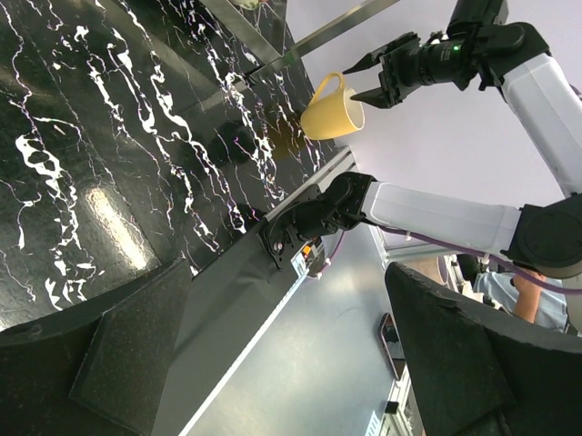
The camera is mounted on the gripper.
Along the camera's viewing axis, the spot at pixel (213, 66) is 20.3 inches out.
Relative to the camera, the spot at pixel (137, 268) sits at a depth of 14.5 inches.
Comparing the spot at pixel (71, 196) with the spot at pixel (157, 95), the object at greater depth is the spot at pixel (157, 95).
